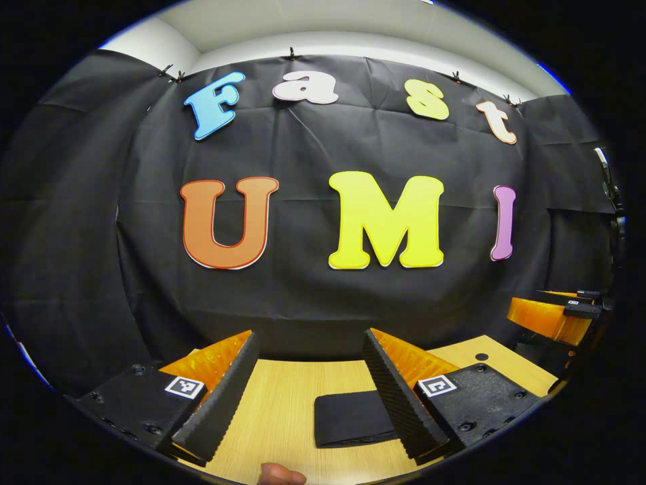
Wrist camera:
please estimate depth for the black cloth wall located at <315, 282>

56.0 centimetres

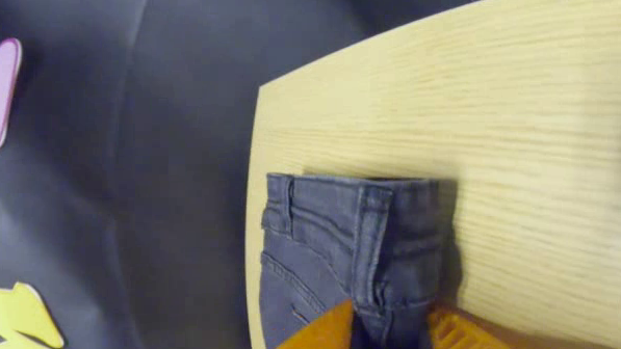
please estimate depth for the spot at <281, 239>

22.4 centimetres

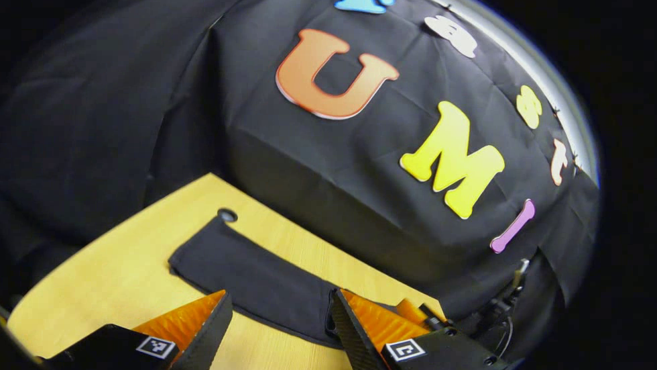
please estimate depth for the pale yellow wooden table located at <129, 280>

17.4 centimetres

